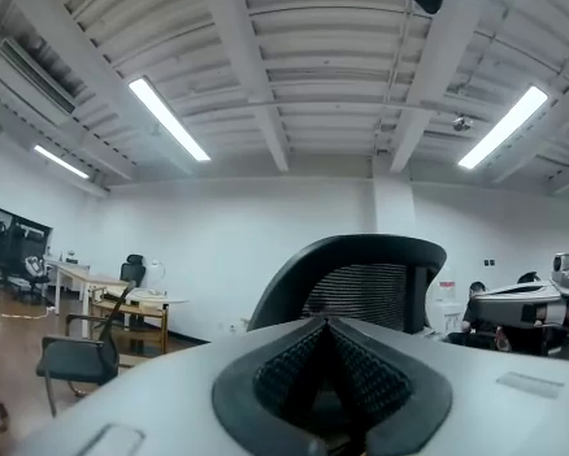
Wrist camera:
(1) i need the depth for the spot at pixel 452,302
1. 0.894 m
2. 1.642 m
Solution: 2. 1.642 m
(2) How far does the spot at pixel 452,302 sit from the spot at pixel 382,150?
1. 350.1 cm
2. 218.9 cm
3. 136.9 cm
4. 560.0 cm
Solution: 2. 218.9 cm
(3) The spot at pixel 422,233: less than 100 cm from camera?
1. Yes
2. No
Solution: 2. No
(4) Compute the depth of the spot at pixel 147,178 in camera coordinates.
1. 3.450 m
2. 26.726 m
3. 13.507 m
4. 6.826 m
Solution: 1. 3.450 m
